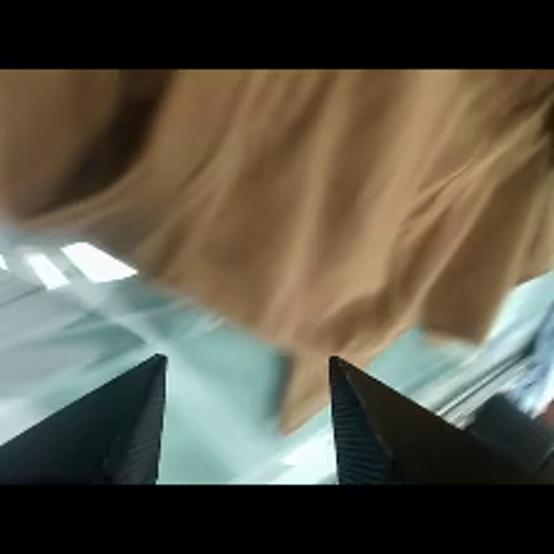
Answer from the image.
Prompt: What distance separates the spot at pixel (x=490, y=354) from the spot at pixel (x=35, y=157), in inches? Roughly is fine. Return JSON.
Response: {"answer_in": 19}

Prompt: Figure out the depth difference between the spot at pixel (x=490, y=354) and the closer spot at pixel (x=201, y=424)
Report lengths in inches. Roughly is fine. Return JSON.
Response: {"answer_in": 12}

Prompt: the depth at the spot at pixel (x=35, y=157), in inches? Roughly is fine. Return JSON.
Response: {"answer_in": 5}

Prompt: Which is nearer in depth, the spot at pixel (x=322, y=186) or the spot at pixel (x=337, y=253)? Return JSON.
Response: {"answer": "spot at pixel (x=322, y=186)"}

